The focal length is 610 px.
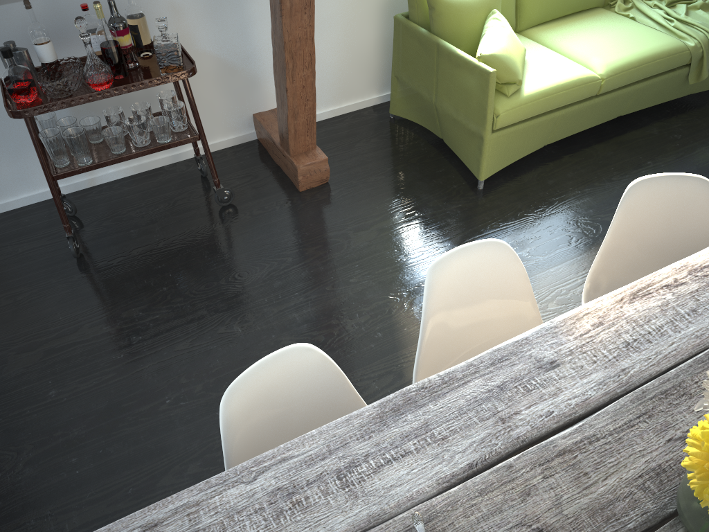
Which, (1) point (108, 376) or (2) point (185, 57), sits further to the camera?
(2) point (185, 57)

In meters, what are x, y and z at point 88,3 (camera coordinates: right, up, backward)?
(-1.19, 1.18, -2.75)

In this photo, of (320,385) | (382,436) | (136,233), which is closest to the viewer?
(382,436)

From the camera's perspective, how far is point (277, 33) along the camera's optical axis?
2.66m

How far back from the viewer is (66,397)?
225 centimetres

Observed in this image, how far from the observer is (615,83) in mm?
3129

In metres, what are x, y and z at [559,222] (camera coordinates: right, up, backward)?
(0.96, 0.20, -2.88)

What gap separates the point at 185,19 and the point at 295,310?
1.57m

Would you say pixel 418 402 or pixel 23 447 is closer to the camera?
pixel 418 402

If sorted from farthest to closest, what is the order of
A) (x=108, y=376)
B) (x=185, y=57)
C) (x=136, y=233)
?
(x=136, y=233) > (x=185, y=57) > (x=108, y=376)

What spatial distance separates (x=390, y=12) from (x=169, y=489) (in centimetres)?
275

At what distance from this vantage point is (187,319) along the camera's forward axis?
2.51 metres

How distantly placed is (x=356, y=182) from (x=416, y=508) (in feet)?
7.49

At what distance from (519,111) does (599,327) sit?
1.79 m

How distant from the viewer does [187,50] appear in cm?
308

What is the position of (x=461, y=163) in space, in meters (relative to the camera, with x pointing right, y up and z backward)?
(0.57, 0.55, -3.28)

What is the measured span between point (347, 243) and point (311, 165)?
511 millimetres

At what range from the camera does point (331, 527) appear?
1.06 meters

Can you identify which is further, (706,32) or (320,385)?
(706,32)

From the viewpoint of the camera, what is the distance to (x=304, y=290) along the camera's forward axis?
8.56 feet

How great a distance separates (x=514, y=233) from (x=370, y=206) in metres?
0.70

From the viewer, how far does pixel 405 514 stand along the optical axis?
1.07 m

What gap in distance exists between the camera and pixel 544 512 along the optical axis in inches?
41.7
